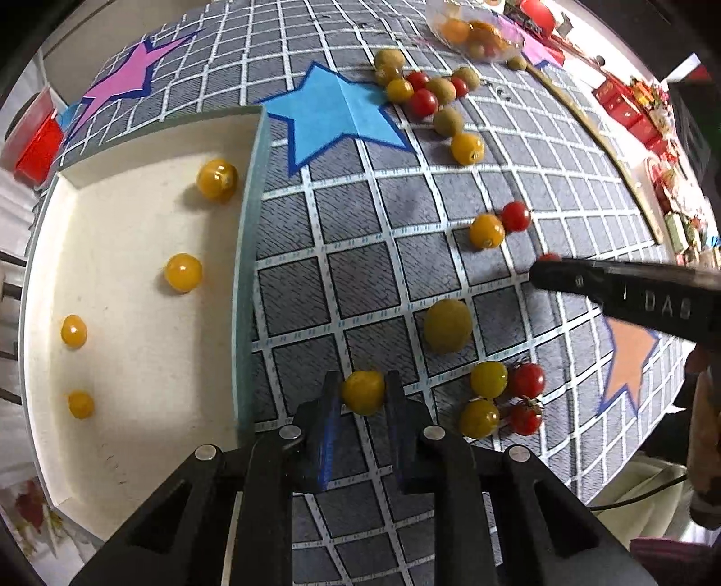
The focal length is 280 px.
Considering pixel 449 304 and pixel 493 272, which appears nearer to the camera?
pixel 449 304

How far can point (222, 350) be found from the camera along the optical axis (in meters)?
0.135

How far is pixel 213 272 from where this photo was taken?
140mm

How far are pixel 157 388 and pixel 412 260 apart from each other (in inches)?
6.69

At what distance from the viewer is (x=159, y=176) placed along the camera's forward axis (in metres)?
0.144

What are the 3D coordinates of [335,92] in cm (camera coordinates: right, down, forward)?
(-2.2, -17.1, 17.2)

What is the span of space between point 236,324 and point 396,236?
10.0 centimetres

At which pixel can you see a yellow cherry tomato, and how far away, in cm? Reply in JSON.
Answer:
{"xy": [362, 391], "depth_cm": 11.5}

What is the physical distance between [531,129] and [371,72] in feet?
0.536

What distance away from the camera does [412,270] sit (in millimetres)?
157

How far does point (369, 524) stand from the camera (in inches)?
5.16

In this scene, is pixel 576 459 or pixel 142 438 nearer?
pixel 142 438

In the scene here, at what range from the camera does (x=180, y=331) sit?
13.2 centimetres

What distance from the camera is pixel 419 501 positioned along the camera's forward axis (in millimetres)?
137

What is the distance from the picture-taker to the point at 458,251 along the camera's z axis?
0.163 metres

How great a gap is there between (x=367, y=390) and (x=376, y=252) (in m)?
0.078

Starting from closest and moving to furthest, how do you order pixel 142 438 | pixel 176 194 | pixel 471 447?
pixel 471 447, pixel 142 438, pixel 176 194

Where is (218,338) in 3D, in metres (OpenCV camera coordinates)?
(-0.078, 0.017, 0.135)
